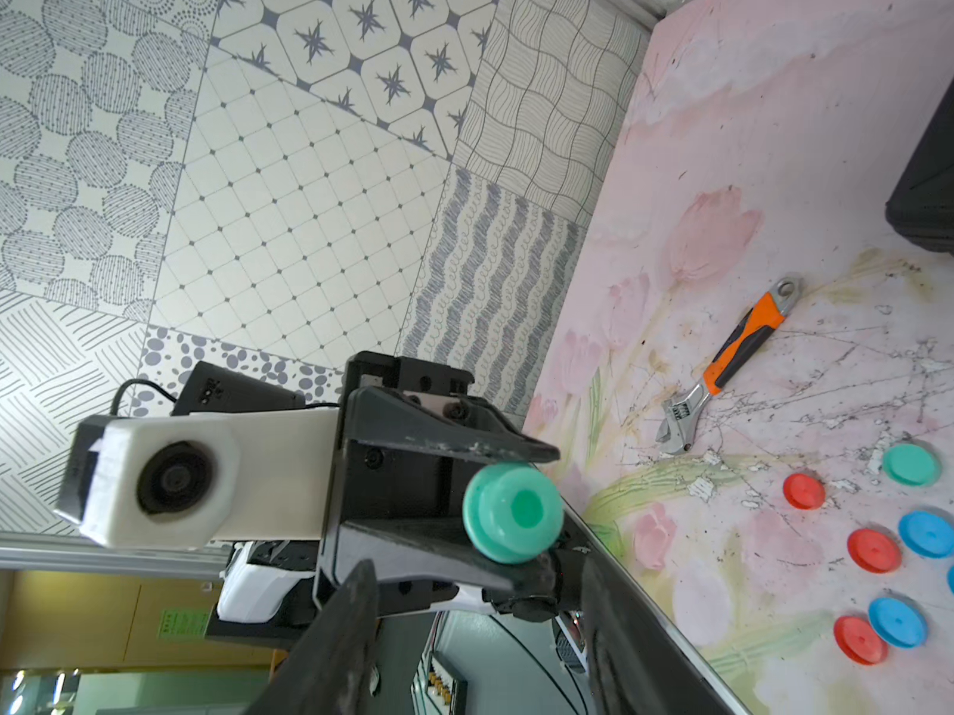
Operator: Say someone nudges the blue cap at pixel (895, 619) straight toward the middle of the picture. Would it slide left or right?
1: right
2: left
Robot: 2: left
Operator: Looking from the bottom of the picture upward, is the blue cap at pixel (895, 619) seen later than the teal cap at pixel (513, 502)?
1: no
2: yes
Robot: 1: no
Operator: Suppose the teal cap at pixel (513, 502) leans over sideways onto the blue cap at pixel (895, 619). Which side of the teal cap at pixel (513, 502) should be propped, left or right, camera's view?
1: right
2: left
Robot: 1: right
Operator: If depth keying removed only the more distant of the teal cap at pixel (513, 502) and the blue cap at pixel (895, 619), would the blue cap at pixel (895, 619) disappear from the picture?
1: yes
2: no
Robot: 1: yes
